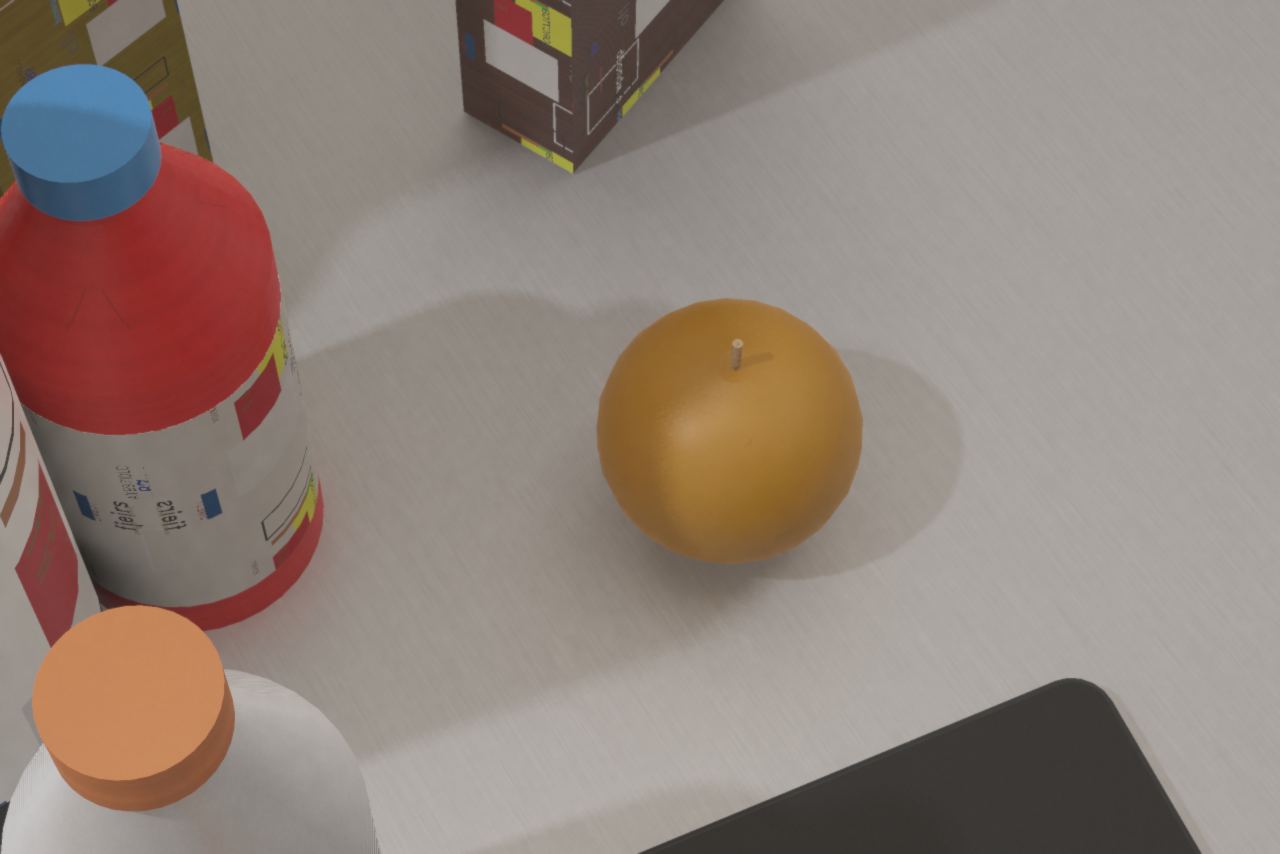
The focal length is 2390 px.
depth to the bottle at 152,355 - 506 mm
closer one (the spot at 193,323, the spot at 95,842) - the spot at 95,842
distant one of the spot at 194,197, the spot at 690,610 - the spot at 690,610
